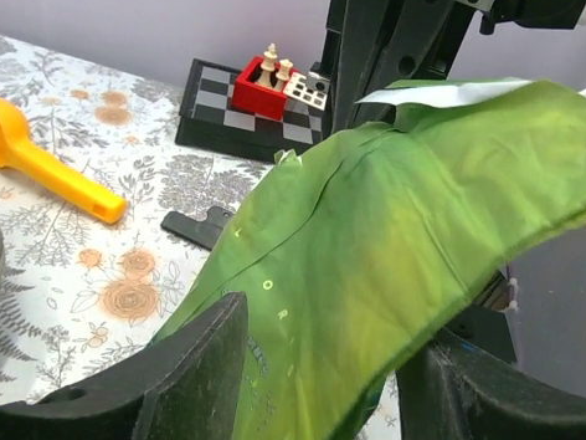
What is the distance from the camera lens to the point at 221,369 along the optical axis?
113 mm

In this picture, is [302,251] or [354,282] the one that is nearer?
[354,282]

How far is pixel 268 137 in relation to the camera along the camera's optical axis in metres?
0.585

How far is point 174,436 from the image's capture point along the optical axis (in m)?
0.077

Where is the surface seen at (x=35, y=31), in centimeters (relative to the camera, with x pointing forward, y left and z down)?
(70.6, 35.6, -26.0)

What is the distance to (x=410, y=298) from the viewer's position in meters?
0.108

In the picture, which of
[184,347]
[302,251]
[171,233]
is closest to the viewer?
[184,347]

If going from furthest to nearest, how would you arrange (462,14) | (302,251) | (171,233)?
(171,233) > (462,14) > (302,251)

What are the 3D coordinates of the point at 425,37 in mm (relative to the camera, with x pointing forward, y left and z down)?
(236, -64, -88)

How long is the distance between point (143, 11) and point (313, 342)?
2.170 feet

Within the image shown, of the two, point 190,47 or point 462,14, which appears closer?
point 462,14

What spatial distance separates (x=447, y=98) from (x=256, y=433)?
0.354ft

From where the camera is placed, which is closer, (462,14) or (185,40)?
(462,14)

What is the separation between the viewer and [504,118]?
12.0cm

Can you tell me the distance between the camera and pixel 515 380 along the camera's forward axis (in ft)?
0.254

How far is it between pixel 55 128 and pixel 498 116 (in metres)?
0.534

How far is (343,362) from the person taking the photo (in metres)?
0.117

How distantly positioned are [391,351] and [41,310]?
0.346 m

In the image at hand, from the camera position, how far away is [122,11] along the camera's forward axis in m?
0.680

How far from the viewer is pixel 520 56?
2.218 ft

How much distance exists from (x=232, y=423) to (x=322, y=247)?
0.055 meters

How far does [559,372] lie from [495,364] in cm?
46.5

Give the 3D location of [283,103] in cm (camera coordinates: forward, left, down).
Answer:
(60.3, 1.1, -14.1)
